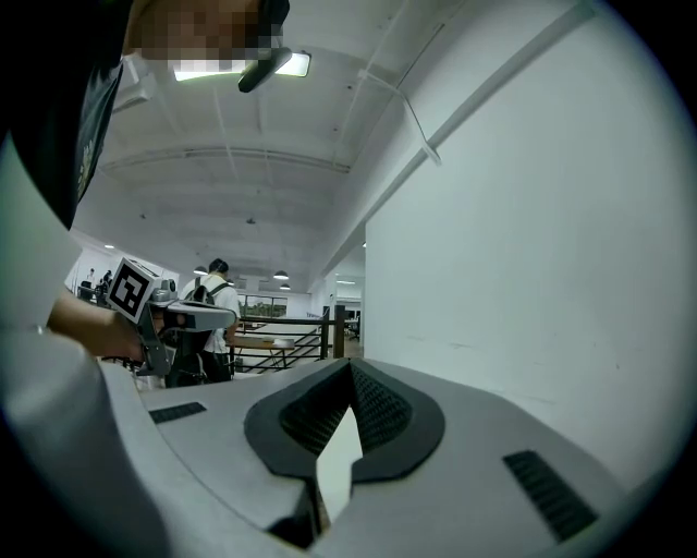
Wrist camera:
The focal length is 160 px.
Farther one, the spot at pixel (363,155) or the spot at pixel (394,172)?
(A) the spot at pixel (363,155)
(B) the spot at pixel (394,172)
(A) the spot at pixel (363,155)
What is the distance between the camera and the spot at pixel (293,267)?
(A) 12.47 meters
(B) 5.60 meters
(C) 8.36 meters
(B) 5.60 meters
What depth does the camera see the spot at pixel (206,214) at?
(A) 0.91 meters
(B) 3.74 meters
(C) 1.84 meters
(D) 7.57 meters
(B) 3.74 meters
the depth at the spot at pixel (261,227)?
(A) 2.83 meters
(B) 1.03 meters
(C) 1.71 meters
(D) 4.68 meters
(D) 4.68 meters
